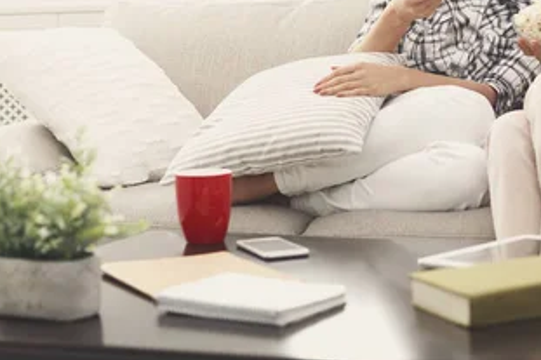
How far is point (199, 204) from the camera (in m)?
1.71
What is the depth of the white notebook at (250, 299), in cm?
128.8
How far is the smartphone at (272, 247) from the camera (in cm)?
164.6
